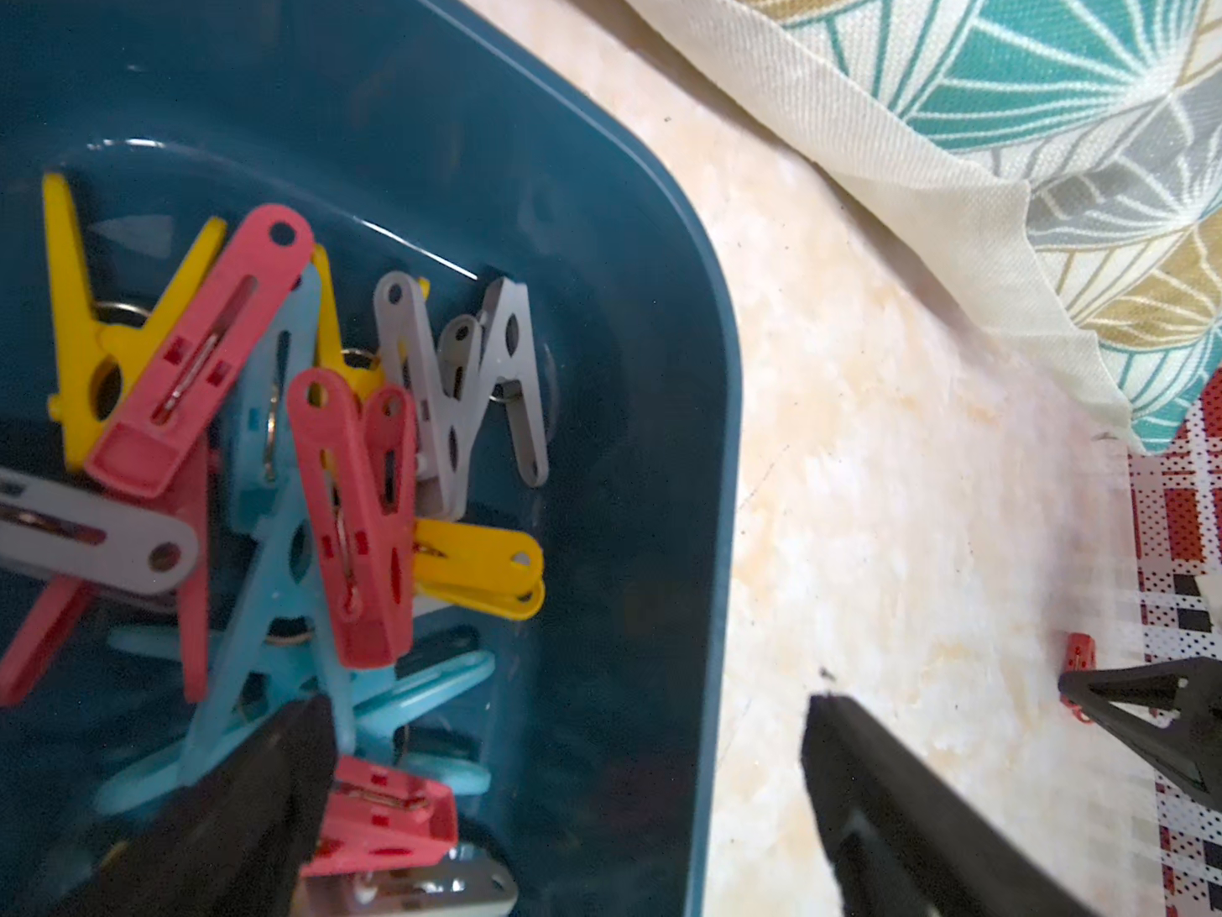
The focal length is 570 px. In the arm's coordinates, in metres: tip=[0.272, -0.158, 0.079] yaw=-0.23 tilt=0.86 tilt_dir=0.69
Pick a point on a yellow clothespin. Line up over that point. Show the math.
Yellow clothespin: pixel (476, 565)
Where the gripper would land: (434, 660)
Offset right in the picture ~ -0.001 m
Offset up in the picture ~ 0.023 m
Picture right, in the arm's axes = (cos(yaw), sin(yaw)) = (cos(-0.23), sin(-0.23)) = (0.974, -0.228)
Picture up, in the arm's axes = (-sin(yaw), cos(yaw)) = (0.228, 0.974)
Move = offset right * picture right + offset up * picture up = -0.001 * (0.974, -0.228) + 0.023 * (0.228, 0.974) = (0.004, 0.023) m
Goal = tip + move = (0.272, -0.158) + (0.004, 0.023) = (0.276, -0.135) m
Length of the move = sqrt(0.004**2 + 0.023**2) = 0.023 m
Lined up before the move (within 0.02 m)? 0.023 >= 0.02, so no
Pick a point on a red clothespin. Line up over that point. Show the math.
Red clothespin: pixel (352, 446)
Where the gripper would land: (434, 660)
Offset right in the picture ~ -0.031 m
Offset up in the picture ~ 0.045 m
Picture right, in the arm's axes = (cos(yaw), sin(yaw)) = (cos(-0.23), sin(-0.23)) = (0.974, -0.228)
Picture up, in the arm's axes = (-sin(yaw), cos(yaw)) = (0.228, 0.974)
Move = offset right * picture right + offset up * picture up = -0.031 * (0.974, -0.228) + 0.045 * (0.228, 0.974) = (-0.020, 0.051) m
Goal = tip + move = (0.272, -0.158) + (-0.020, 0.051) = (0.252, -0.107) m
Length of the move = sqrt((-0.020)**2 + 0.051**2) = 0.055 m
Lined up before the move (within 0.02 m)? 0.055 >= 0.02, so no
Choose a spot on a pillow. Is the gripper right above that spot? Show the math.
Pillow: pixel (1057, 82)
Where the gripper would land: (434, 660)
Offset right in the picture ~ 0.135 m
Offset up in the picture ~ 0.146 m
Picture right, in the arm's axes = (cos(yaw), sin(yaw)) = (cos(-0.23), sin(-0.23)) = (0.974, -0.228)
Picture up, in the arm's axes = (-sin(yaw), cos(yaw)) = (0.228, 0.974)
Move = offset right * picture right + offset up * picture up = 0.135 * (0.974, -0.228) + 0.146 * (0.228, 0.974) = (0.165, 0.111) m
Goal = tip + move = (0.272, -0.158) + (0.165, 0.111) = (0.437, -0.047) m
Length of the move = sqrt(0.165**2 + 0.111**2) = 0.199 m
Lined up (within 0.02 m)? 0.199 >= 0.02, so no
